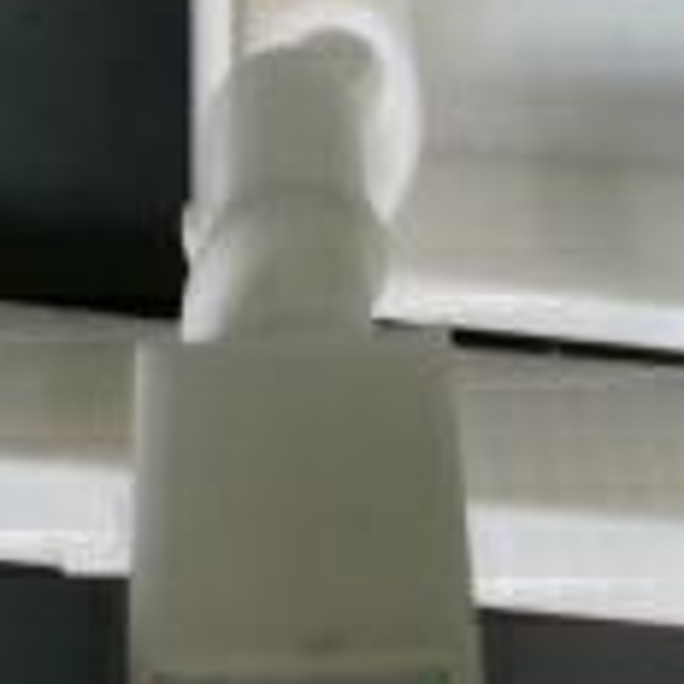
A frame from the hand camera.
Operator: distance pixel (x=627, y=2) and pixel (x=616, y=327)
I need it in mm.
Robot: 37
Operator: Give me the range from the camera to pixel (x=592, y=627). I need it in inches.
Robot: 11.1
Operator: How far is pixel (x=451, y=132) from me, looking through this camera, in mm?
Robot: 209
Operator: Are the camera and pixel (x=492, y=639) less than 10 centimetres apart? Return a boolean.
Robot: False
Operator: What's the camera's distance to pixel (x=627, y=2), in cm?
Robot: 19.9
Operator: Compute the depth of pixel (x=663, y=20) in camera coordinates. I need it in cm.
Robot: 20.1
